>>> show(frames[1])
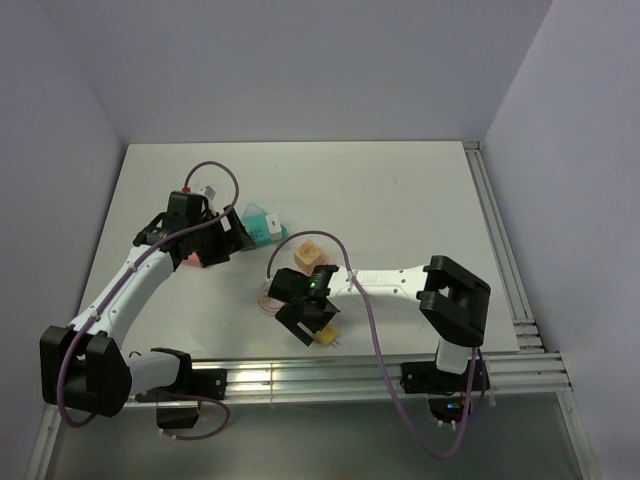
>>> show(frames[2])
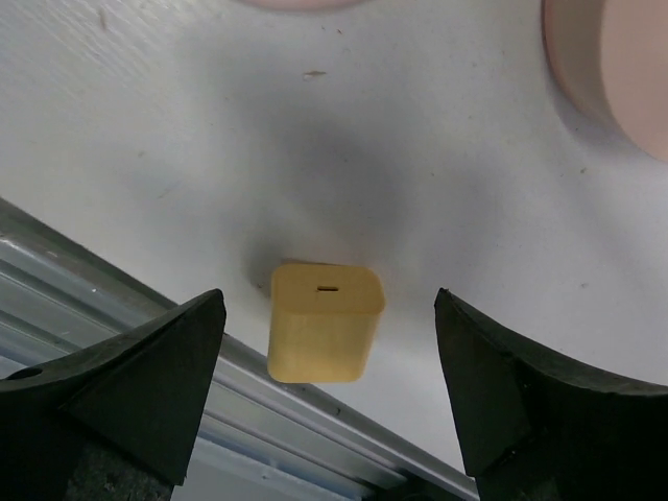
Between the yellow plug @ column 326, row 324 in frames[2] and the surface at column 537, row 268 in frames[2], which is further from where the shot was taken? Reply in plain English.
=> Looks like the surface at column 537, row 268 in frames[2].
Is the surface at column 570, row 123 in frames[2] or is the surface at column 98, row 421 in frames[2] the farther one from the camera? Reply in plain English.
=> The surface at column 570, row 123 in frames[2] is further.
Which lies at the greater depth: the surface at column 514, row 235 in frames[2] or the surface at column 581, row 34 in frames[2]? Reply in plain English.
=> I think the surface at column 514, row 235 in frames[2].
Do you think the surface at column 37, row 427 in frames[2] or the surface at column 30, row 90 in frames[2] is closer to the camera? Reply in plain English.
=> Pretty sure it's the surface at column 37, row 427 in frames[2].
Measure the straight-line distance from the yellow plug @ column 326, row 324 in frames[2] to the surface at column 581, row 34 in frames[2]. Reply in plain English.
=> Looks like 4.5 inches.
